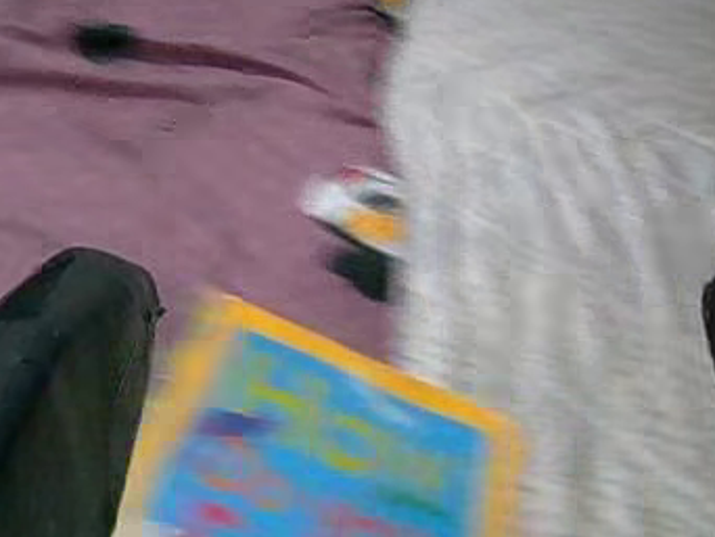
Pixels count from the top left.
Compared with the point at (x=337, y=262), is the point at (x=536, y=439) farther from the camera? no
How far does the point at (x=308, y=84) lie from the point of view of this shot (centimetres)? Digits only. 68.5
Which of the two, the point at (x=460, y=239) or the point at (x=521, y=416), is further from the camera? point at (x=460, y=239)
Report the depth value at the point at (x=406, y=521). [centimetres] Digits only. 36.4
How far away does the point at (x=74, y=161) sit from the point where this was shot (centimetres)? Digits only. 55.8
